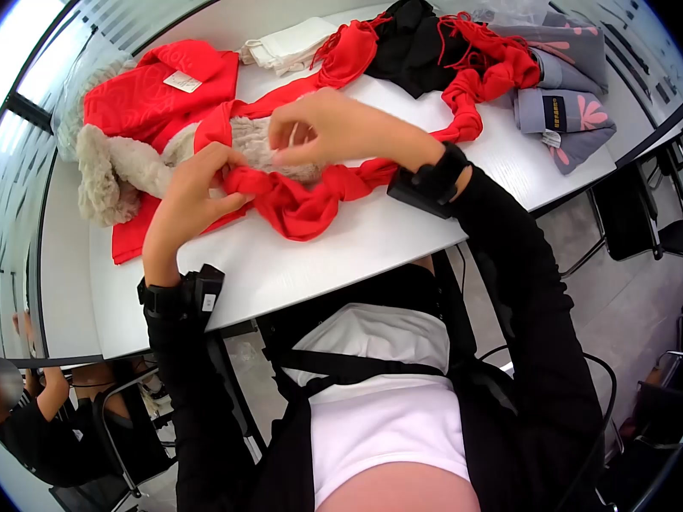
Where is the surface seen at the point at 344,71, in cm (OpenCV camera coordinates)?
(0.7, -25.7, 29.9)

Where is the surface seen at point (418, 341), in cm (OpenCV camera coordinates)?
(10.9, 12.0, 34.3)

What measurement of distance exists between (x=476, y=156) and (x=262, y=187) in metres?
0.259

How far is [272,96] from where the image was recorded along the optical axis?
318 mm

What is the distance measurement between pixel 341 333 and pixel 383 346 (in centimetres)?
6.3

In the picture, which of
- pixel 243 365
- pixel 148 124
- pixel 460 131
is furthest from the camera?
pixel 243 365

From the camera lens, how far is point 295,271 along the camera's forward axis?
0.293 meters

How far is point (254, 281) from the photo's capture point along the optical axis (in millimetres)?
295

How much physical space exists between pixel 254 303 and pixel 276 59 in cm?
36.0

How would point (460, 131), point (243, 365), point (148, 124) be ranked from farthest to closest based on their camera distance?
point (243, 365) > point (148, 124) > point (460, 131)

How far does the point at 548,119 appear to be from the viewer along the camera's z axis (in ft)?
0.731

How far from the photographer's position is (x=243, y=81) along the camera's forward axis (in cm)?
35.6

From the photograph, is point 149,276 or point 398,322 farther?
point 398,322

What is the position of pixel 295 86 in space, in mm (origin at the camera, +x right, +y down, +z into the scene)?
(-65, -246, 319)

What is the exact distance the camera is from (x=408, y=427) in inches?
7.32

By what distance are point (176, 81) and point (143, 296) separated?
327mm

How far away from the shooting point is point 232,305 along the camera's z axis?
11.48 inches

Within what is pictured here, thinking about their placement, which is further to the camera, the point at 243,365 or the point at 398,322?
the point at 243,365

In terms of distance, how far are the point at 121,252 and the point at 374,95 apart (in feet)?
1.493

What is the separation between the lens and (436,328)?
0.387 metres

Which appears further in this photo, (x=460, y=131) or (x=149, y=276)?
(x=460, y=131)

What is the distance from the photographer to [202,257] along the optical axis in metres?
0.300

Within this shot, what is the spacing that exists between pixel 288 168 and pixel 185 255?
0.177m
